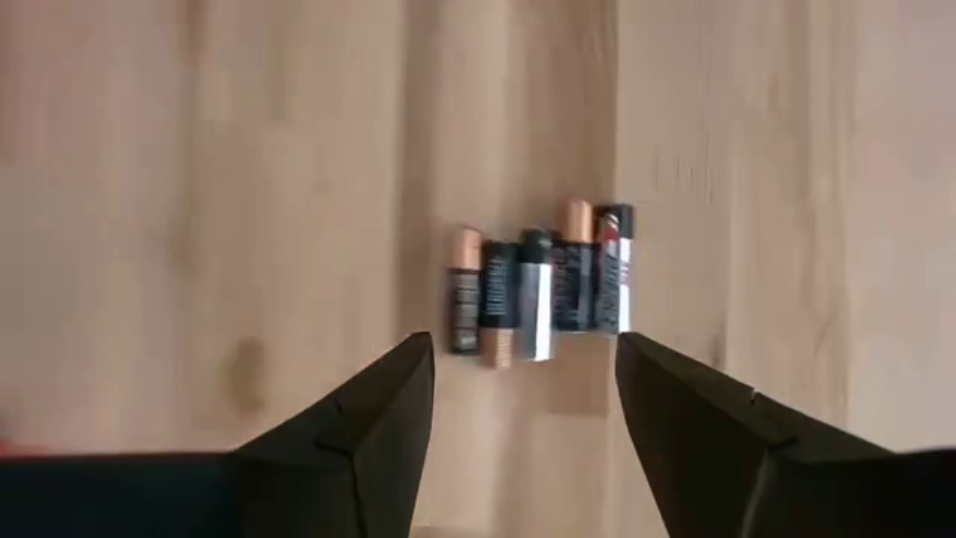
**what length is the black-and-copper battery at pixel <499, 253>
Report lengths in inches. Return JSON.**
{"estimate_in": 2}

